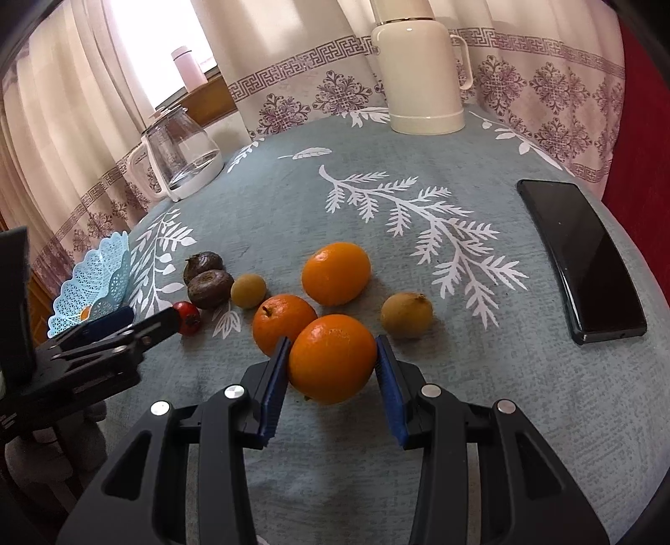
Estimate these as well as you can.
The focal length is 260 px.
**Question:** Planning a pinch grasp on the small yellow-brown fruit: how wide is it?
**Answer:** about 0.029 metres

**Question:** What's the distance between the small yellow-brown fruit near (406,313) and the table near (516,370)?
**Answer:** about 0.070 metres

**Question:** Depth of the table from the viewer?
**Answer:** about 0.103 metres

